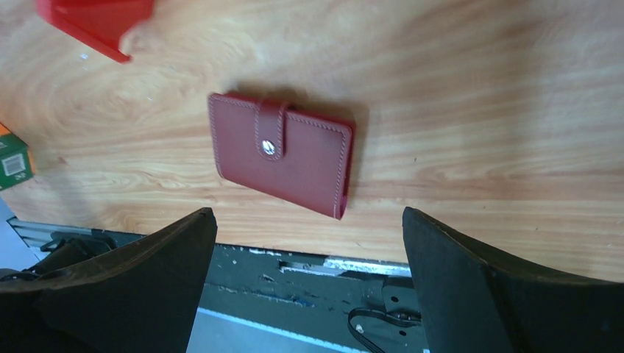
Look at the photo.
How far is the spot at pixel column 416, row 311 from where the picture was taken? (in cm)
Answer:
approx. 25.0 cm
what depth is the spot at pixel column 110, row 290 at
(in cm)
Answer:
approx. 7.1 cm
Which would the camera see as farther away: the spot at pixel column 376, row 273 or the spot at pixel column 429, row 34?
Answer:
the spot at pixel column 376, row 273
